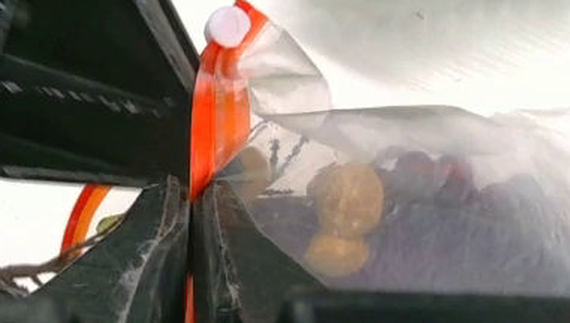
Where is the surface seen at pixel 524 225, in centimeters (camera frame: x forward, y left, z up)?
(36.4, -12.5, -3.3)

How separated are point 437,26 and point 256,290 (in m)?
0.361

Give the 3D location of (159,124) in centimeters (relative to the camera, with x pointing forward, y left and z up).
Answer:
(17.0, 3.4, 1.0)

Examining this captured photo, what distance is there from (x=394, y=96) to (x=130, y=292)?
13.51 inches

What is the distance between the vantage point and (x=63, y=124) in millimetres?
159

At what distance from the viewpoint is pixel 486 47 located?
1.332ft

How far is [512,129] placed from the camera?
383 millimetres

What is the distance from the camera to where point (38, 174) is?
6.32 inches

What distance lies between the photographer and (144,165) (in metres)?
0.174

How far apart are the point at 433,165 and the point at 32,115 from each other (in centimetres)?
26.8

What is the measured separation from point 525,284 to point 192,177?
0.268 meters

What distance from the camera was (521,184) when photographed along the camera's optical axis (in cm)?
37.2

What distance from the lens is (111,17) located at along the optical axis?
0.497 ft

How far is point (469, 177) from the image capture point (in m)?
0.374

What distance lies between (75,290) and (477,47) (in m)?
0.366

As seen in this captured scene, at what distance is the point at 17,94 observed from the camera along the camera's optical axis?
0.150 m

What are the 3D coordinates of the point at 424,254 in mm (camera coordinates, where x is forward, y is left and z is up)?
(352, -70, -48)

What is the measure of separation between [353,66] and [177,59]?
0.887ft
